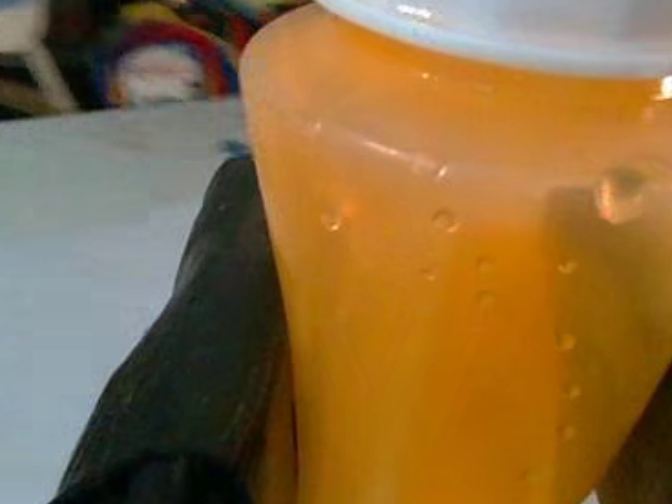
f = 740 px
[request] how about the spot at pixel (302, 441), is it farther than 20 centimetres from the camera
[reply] no
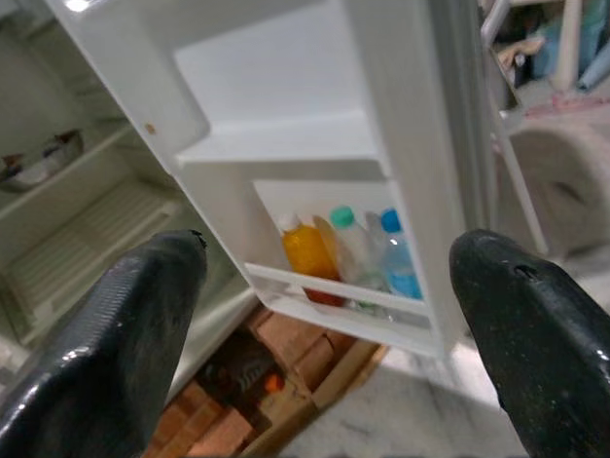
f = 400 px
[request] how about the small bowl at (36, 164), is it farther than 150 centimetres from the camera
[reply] no
